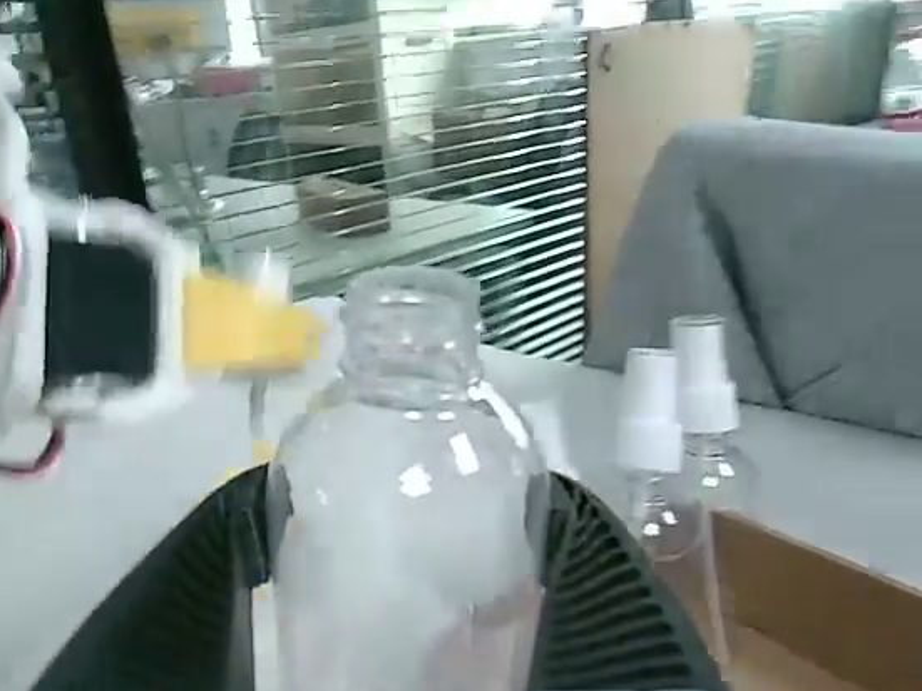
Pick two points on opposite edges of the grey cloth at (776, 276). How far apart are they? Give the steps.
True size ≈ 18.2 cm
Edges: (752, 401), (807, 124)
Size in pixels = √((807 − 752)² + (401 − 124)²) = 282 px
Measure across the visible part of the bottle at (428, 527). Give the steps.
True size ≈ 4.5 cm
Edges: (270, 527), (544, 527)
Size in pixels = 544 − 270 = 274 px
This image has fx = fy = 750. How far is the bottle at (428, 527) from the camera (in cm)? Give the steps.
Distance = focal length × true size ÷ size in pixels = 750 × 4.5 ÷ 274 = 12.3 cm
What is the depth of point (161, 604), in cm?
9.6
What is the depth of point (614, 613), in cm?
9.5
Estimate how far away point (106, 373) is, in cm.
19.8
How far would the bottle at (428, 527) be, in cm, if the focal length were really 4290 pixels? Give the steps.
Distance = focal length × true size ÷ size in pixels = 4290 × 4.5 ÷ 274 = 70.5 cm
